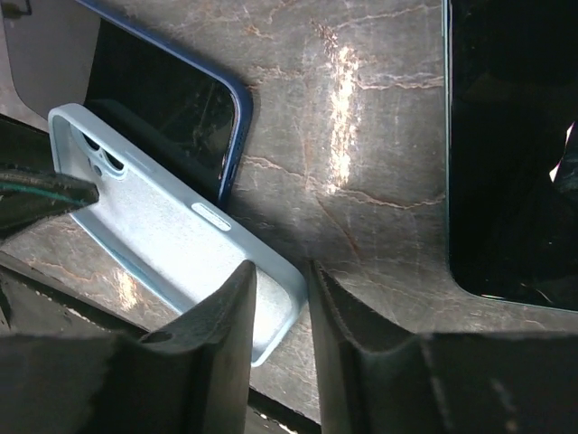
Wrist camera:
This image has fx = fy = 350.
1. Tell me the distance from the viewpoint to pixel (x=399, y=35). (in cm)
10.3
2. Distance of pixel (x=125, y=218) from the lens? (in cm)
19.4
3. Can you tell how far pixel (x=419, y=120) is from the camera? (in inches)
4.3
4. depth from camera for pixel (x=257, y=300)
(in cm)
16.1
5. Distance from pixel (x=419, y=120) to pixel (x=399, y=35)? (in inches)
1.0
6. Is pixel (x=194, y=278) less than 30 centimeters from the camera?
Yep.
